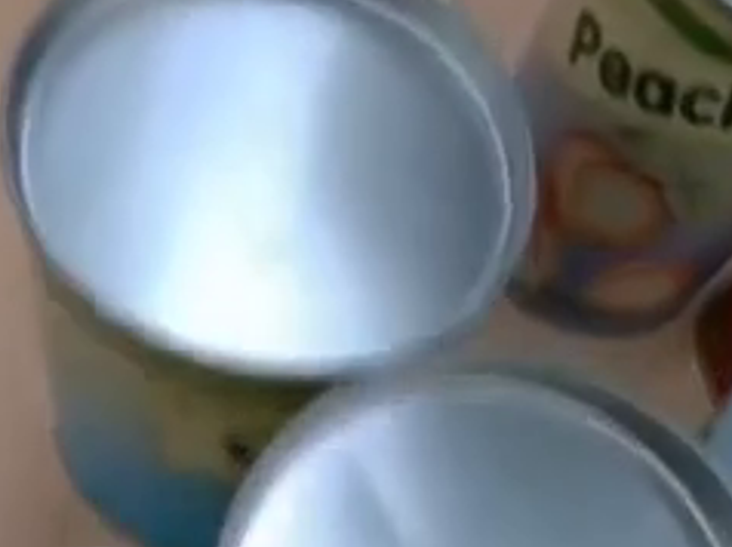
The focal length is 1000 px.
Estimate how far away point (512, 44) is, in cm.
27.1
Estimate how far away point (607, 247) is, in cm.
20.8
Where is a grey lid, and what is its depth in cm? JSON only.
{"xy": [272, 155], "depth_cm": 13.1}
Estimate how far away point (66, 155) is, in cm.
12.5
